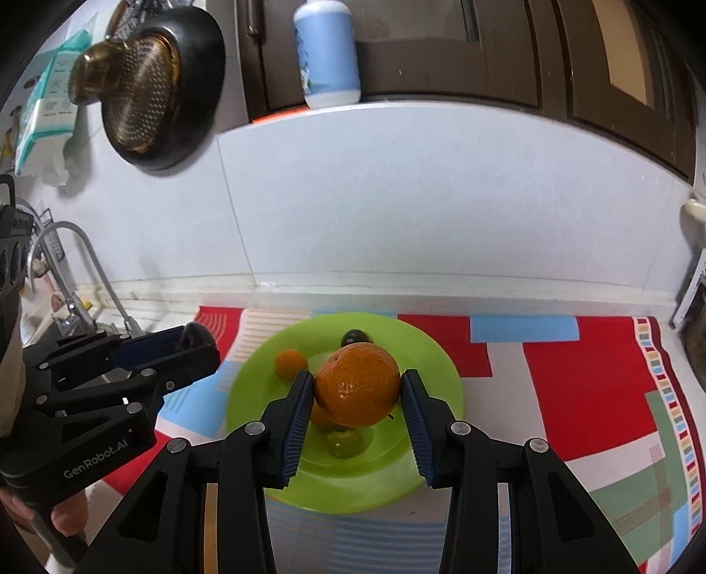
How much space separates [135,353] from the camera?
11.9cm

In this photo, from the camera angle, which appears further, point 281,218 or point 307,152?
point 281,218

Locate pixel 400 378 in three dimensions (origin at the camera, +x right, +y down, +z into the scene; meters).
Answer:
(0.019, 0.033, 0.117)

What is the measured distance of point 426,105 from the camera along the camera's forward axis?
19.1 cm

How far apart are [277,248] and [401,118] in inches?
7.90

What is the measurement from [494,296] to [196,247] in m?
0.392

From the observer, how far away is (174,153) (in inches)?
8.83

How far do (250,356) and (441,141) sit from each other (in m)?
0.289

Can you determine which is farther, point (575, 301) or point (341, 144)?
point (575, 301)

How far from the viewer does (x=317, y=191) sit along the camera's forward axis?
10.26 inches

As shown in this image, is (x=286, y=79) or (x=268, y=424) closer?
(x=268, y=424)

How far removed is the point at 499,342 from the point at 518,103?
28.7 centimetres

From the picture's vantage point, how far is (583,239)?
0.755 feet

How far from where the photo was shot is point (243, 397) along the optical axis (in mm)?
238

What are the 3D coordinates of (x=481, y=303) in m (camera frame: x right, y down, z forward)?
(0.143, 0.000, 0.292)

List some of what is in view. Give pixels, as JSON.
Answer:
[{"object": "bright striped mat", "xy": [587, 375]}]

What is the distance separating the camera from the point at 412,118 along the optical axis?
0.201 m

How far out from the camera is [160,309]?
0.397 m
